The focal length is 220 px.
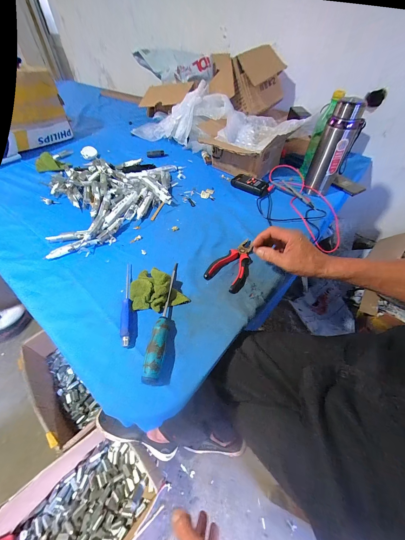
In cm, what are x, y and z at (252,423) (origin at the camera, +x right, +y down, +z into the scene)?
(9.8, 29.8, 42.1)

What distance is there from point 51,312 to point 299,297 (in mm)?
1049

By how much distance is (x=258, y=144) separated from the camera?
72.2 cm

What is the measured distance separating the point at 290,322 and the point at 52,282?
934 millimetres

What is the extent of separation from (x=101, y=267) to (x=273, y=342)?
39.7 centimetres

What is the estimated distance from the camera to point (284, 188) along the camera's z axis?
669 millimetres

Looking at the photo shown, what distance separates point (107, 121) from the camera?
1.16 metres

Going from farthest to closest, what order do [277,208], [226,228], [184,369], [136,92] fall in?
[136,92] → [277,208] → [226,228] → [184,369]

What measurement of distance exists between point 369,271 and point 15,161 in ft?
3.73

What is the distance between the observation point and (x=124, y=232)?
0.56m

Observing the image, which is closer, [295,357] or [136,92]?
[295,357]

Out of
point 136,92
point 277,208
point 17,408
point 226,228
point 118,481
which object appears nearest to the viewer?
point 226,228

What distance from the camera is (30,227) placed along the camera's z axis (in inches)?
22.57

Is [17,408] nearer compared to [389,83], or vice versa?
[389,83]

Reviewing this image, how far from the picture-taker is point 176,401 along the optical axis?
0.32m

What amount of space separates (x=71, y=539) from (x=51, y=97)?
1.43m

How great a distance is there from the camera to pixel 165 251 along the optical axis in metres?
0.52

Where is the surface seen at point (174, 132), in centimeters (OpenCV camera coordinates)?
(-11.3, -55.1, 86.5)

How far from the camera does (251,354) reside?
39.5 cm

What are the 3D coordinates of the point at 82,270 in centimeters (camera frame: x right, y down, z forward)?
(-26.4, 0.2, 47.7)

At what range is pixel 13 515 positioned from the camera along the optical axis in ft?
2.03

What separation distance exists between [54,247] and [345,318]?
3.878 ft
